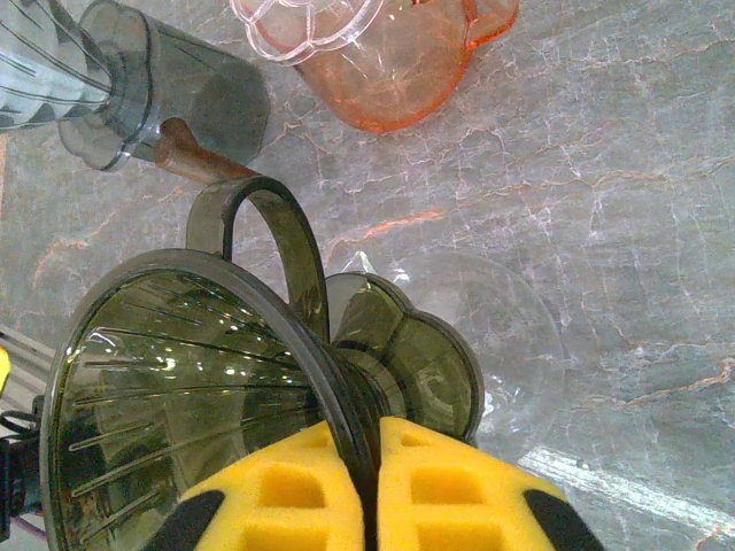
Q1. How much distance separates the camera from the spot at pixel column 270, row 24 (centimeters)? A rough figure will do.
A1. 21 centimeters

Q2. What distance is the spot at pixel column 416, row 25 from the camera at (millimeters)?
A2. 214 millimeters

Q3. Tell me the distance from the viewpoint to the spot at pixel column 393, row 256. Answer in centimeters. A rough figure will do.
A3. 28 centimeters

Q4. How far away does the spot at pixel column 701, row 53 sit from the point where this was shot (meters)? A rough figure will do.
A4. 0.20 meters

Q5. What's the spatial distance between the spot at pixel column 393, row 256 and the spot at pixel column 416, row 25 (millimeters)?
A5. 126 millimeters

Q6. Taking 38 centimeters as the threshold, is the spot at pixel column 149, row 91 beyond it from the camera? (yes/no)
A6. no

